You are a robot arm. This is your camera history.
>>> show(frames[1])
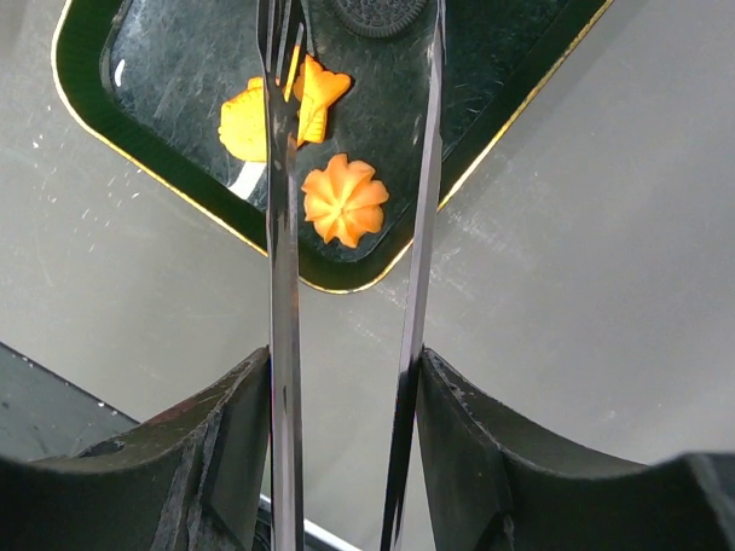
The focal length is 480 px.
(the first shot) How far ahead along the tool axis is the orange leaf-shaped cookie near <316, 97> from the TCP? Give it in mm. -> 121 millimeters
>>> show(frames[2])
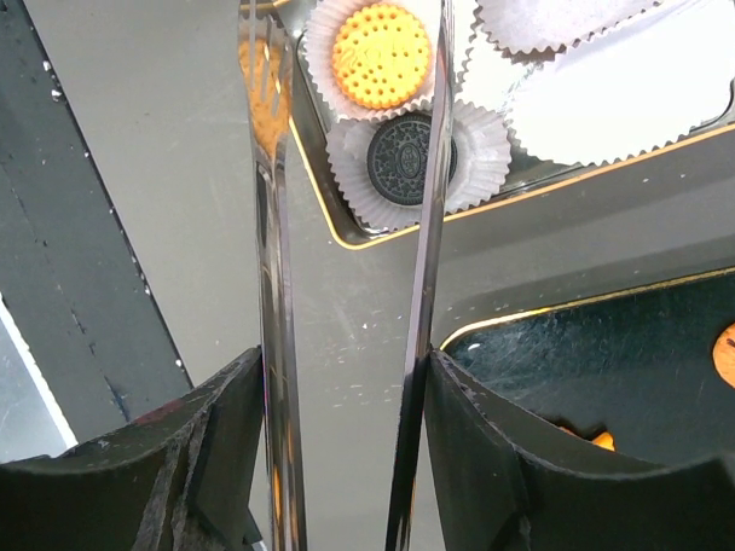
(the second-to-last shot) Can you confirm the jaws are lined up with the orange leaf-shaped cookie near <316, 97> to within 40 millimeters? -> yes
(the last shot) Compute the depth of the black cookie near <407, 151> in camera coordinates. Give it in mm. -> 241 millimeters
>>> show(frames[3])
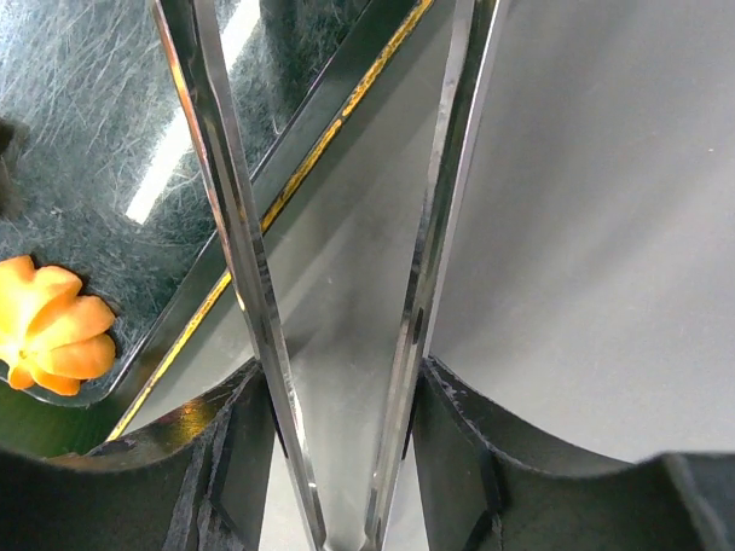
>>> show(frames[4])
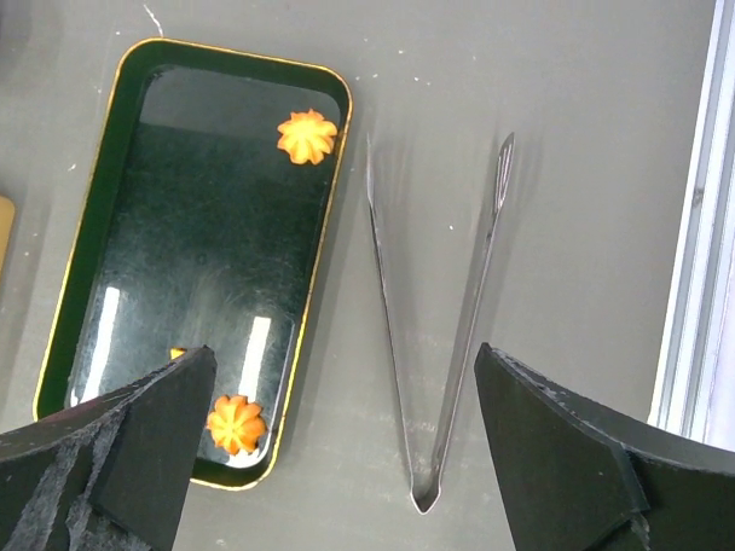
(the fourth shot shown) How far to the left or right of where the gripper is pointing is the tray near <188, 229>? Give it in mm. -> left: 126 millimeters
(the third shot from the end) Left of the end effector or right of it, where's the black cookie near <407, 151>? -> right
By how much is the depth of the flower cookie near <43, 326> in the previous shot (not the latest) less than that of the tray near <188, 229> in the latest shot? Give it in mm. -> 231 millimeters
